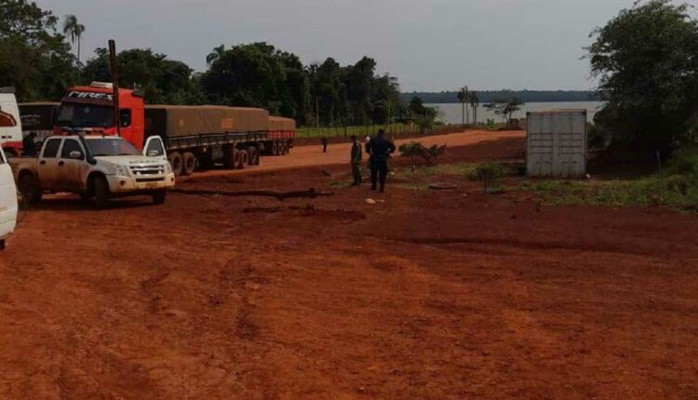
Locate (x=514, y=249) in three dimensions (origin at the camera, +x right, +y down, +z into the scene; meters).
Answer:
(2.62, 0.79, 12.54)

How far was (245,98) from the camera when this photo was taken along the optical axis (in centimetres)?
7350

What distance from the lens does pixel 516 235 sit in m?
13.8

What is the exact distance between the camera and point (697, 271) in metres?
10.7

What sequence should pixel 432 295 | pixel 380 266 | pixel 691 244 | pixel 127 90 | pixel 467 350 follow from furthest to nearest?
pixel 127 90 → pixel 691 244 → pixel 380 266 → pixel 432 295 → pixel 467 350

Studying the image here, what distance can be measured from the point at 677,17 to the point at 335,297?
994 inches

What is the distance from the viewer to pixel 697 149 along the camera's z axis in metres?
24.3

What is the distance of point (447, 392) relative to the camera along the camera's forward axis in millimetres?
5707

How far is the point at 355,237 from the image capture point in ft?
45.5

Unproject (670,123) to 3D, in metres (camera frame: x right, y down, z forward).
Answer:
(11.76, -2.81, 28.95)

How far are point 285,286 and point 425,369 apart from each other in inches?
141

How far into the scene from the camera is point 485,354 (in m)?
6.69

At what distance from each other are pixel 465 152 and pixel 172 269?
131ft

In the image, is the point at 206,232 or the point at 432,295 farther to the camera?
the point at 206,232

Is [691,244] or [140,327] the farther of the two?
[691,244]

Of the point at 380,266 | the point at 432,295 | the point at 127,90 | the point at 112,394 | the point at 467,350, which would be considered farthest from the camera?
the point at 127,90

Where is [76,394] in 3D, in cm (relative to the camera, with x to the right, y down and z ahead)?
(-190, 136, 554)

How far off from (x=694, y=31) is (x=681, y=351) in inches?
950

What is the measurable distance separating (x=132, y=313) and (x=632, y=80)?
26.3 m

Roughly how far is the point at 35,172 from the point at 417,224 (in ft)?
30.2

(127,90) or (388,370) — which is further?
(127,90)

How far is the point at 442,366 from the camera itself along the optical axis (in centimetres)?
634

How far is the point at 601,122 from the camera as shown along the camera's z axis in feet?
108
